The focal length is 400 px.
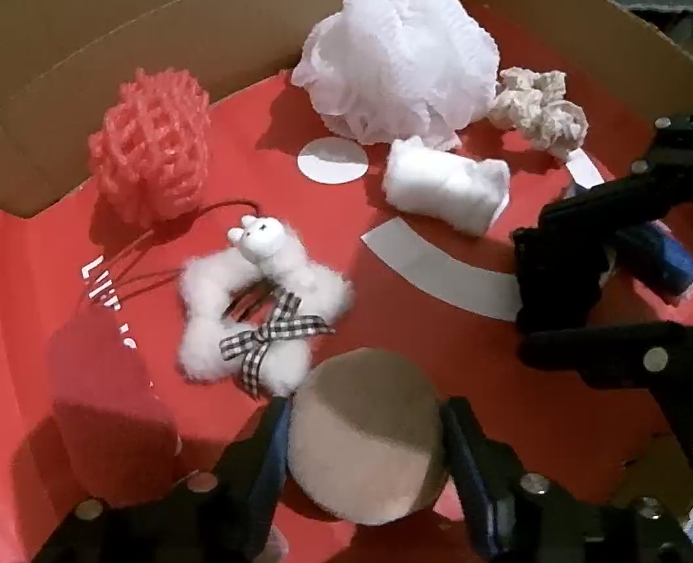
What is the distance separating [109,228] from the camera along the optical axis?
163 mm

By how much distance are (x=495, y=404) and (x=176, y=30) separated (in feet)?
0.678

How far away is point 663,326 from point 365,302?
0.321 feet

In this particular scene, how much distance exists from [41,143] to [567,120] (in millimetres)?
242

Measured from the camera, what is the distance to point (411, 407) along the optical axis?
0.105 meters

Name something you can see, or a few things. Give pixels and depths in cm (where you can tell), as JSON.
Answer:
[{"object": "blue roll", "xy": [660, 257], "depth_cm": 13.6}, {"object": "white plush toy", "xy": [261, 304], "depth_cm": 13.2}, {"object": "cardboard box", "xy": [39, 68]}]

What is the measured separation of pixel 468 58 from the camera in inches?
5.59

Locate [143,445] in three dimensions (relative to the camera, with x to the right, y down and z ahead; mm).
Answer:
(-62, 48, 103)

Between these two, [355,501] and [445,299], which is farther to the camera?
[445,299]

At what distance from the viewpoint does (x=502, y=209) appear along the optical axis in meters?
0.153

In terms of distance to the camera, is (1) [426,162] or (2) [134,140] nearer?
(2) [134,140]

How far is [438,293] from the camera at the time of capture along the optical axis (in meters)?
0.144

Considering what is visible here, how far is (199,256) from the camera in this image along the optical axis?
14.0 centimetres

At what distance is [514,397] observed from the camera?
0.126 m

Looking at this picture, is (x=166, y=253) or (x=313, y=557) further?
(x=166, y=253)

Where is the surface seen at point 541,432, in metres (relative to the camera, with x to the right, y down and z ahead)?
(0.067, 0.051, 0.119)

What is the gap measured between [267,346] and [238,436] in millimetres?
33

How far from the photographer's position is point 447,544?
0.103 m
